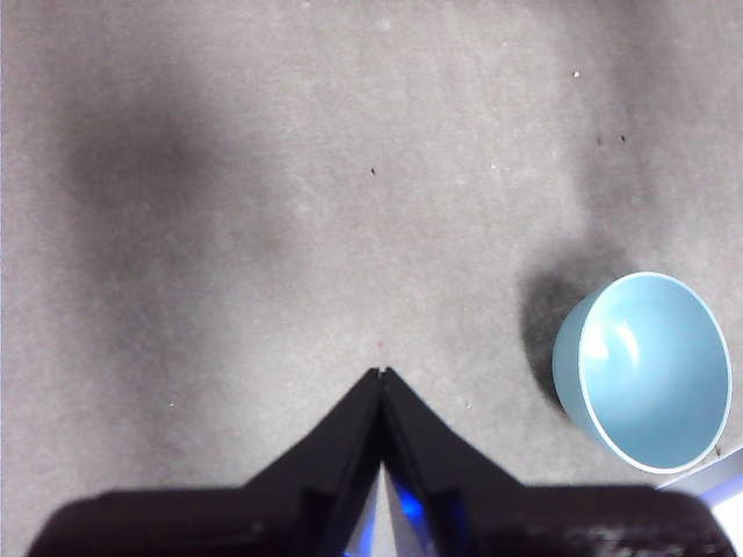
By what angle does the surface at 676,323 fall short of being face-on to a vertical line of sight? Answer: Approx. 68°.
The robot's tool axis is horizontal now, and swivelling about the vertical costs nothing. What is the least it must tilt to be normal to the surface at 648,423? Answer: Approx. 32°.
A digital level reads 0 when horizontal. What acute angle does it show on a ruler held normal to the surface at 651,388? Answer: Approx. 40°.
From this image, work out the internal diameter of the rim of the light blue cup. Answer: Approx. 108 mm.
